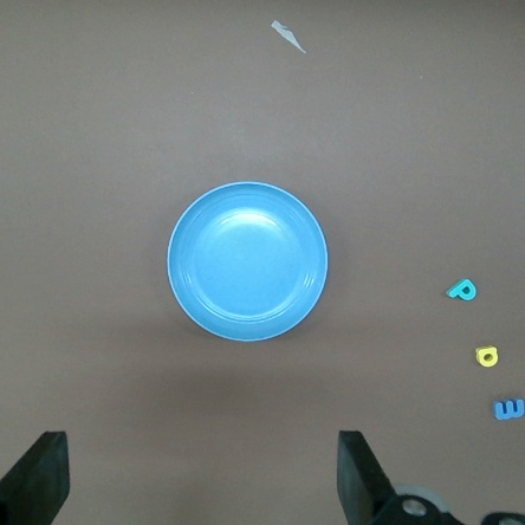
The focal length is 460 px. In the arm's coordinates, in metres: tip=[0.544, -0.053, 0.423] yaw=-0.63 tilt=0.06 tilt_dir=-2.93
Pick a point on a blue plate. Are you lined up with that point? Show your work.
Blue plate: pixel (247, 260)
Spot straight below the gripper: (238, 273)
Offset right in the image ~ 0.012 m
Offset up in the image ~ 0.016 m
Image right, in the arm's axes = (cos(yaw), sin(yaw)) = (cos(-0.63), sin(-0.63)) = (0.808, -0.589)
Image up, in the arm's axes = (-sin(yaw), cos(yaw)) = (0.589, 0.808)
Move = offset right * image right + offset up * image up = 0.012 * (0.808, -0.589) + 0.016 * (0.589, 0.808) = (0.019, 0.006) m
Target = tip + move = (0.544, -0.053) + (0.019, 0.006) = (0.563, -0.047) m
Length of the move = sqrt(0.019**2 + 0.006**2) = 0.01992 m
Lined up (within 0.02 m)? 0.01992 < 0.02, so yes
